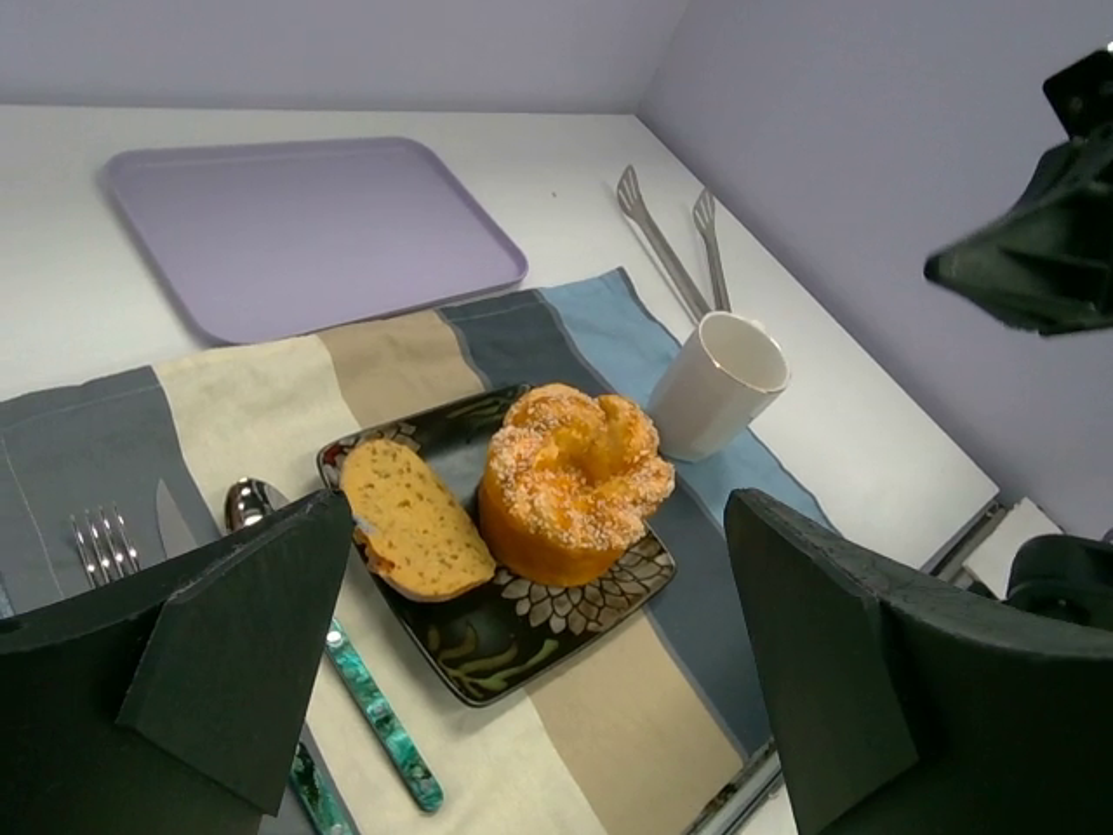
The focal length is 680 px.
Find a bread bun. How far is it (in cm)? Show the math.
Position in the image: (571, 480)
Endpoints: (517, 573), (621, 398)
Size in the image = sqrt((621 - 517)^2 + (573 - 398)^2) = 204 px
Real size: about 13.0 cm
Distance from the camera = focal length * real size / size in the image = 680 * 13.0 / 204 = 43.3 cm
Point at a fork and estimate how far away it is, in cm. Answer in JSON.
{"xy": [103, 543], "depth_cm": 36.2}
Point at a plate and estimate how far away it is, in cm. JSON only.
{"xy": [503, 634], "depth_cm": 41.6}
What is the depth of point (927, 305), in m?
0.79
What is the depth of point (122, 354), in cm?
44.0
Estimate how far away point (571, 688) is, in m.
0.41
